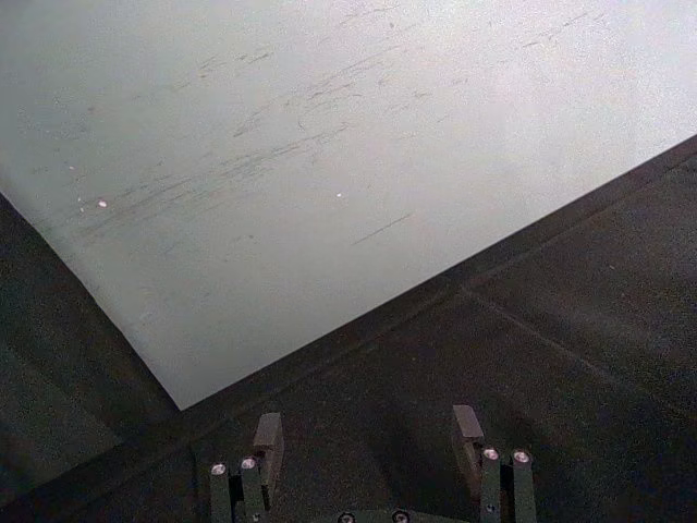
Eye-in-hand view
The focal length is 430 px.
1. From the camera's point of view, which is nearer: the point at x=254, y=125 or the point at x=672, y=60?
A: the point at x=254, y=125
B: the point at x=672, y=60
A
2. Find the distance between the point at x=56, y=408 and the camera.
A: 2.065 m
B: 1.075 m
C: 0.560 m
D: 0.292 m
C
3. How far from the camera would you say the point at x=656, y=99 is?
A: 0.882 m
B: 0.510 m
A
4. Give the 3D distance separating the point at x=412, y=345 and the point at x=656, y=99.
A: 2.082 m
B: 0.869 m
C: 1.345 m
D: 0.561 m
B
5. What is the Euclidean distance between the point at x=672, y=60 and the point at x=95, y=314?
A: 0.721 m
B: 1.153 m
B
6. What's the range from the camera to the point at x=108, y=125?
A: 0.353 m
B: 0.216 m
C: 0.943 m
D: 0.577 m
D
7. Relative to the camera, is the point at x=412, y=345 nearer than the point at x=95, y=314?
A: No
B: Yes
B
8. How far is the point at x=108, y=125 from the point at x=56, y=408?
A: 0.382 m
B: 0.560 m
A
